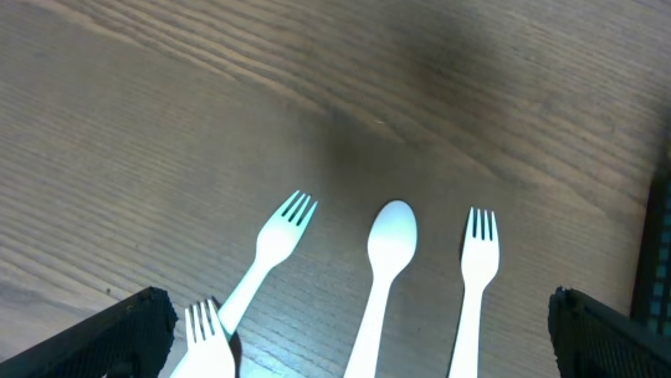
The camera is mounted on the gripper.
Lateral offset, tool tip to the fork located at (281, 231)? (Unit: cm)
5.2 centimeters to the left
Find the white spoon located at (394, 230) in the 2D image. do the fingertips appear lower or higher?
lower
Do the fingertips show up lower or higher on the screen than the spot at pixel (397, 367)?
higher
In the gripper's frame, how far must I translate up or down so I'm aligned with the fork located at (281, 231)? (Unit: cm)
8.8 centimeters down
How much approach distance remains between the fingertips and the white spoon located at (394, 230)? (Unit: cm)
16.4 centimeters
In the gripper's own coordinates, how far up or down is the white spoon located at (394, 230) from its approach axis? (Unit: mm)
91 millimeters down
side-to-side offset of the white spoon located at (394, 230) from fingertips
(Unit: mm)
26 millimeters to the right
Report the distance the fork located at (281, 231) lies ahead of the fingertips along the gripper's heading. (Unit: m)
0.158 meters
